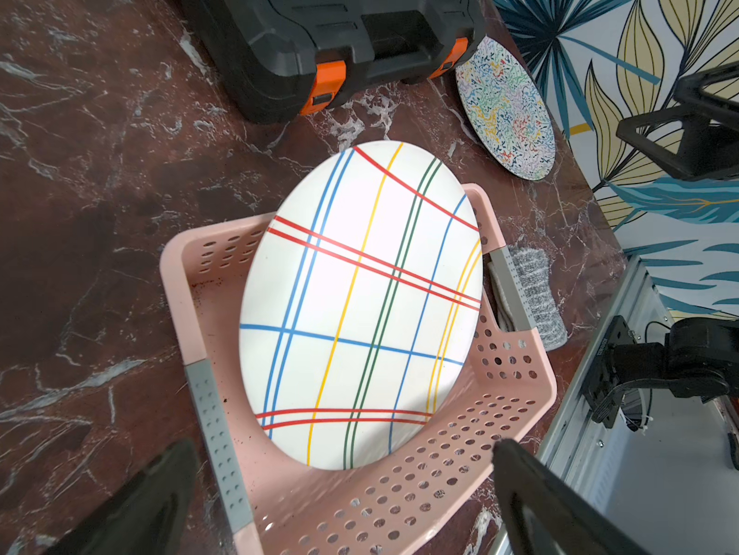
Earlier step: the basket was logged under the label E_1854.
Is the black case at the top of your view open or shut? The black case is shut.
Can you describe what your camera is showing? A pink basket holding a white oval piece with coloured lines sits on a dark red marbled surface, near a black case with orange latches and a speckled oval piece.
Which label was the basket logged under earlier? E_1854
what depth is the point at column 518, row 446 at ~91 millimeters
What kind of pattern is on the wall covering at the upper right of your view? Large leaves
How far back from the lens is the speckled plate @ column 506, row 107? ~563 millimeters
